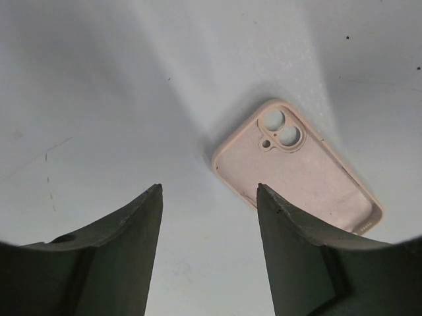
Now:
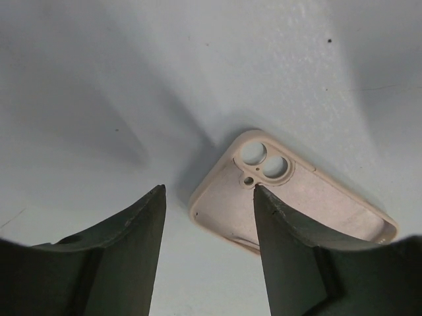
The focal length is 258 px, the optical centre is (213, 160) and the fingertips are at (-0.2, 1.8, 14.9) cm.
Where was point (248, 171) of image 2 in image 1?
[267, 135]
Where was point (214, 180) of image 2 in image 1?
[237, 139]
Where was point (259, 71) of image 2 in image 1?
[290, 51]
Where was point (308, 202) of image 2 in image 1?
[311, 173]
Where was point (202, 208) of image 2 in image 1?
[222, 163]
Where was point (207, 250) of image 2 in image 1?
[219, 206]
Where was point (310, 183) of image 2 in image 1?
[316, 155]
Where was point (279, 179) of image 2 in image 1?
[291, 147]
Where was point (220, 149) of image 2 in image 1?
[246, 112]
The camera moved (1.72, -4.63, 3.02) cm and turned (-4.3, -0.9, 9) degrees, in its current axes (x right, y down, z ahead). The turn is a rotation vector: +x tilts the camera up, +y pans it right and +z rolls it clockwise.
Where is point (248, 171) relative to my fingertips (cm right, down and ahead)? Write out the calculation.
Same point in image 1: (267, 135)
Lens distortion: small
Corrected for the turn = (267, 135) rotated by (4.3, 0.9, -9) degrees = (266, 107)
Disparity in y = 107 − 171 = -64 px
Pixels from centre = 107 − 160 = -53 px
Depth = (focal length × move down − pixels from centre × move ahead) / disparity = (258 × (-4.63) − (-53) × 3.02) / (-64) = (-1194.54 − (-160.06)) / (-64) = -1034.48 / (-64) = 16.2 cm
Right of the camera = (x − centre x) × depth / focal length = (248 − 213) × 16.2 / 258 = 2.2 cm
Down from the camera = (y − centre y) × depth / focal length = (171 − 160) × 16.2 / 258 = 0.7 cm
Offset = (right, down, depth) − fingertips = (2.2, 0.7, 16.2) − (-0.2, 1.8, 14.9) = (2.4, -1.1, 1.3) cm
Would the fingertips close on that exact spot? no
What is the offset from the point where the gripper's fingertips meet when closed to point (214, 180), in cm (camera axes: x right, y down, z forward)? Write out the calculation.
Same point in image 1: (237, 139)
Lens distortion: small
Corrected for the turn = (237, 139) rotated by (4.3, 0.9, -9) degrees = (236, 116)
Disparity in y = 116 − 180 = -64 px
Pixels from centre = 116 − 160 = -44 px
Depth = (focal length × move down − pixels from centre × move ahead) / disparity = (258 × (-4.63) − (-44) × 3.02) / (-64) = (-1194.54 − (-132.88)) / (-64) = -1061.66 / (-64) = 16.6 cm
Right of the camera = (x − centre x) × depth / focal length = (214 − 213) × 16.6 / 258 = 0.1 cm
Down from the camera = (y − centre y) × depth / focal length = (180 − 160) × 16.6 / 258 = 1.3 cm
Offset = (right, down, depth) − fingertips = (0.1, 1.3, 16.6) − (-0.2, 1.8, 14.9) = (0.3, -0.5, 1.7) cm
Would the fingertips close on that exact spot? maybe
